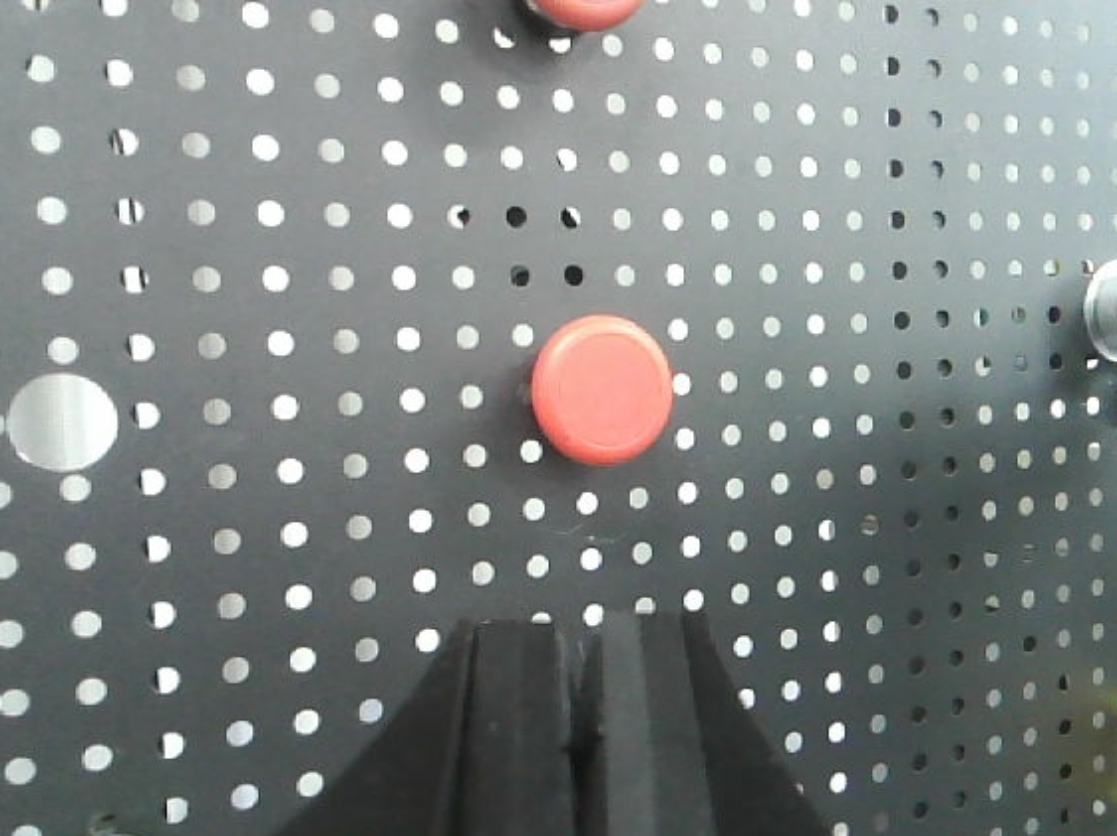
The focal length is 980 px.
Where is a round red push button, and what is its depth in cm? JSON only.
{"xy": [601, 378], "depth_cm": 24.6}
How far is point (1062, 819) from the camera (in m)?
0.354
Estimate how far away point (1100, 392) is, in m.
0.345
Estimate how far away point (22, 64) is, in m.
0.218
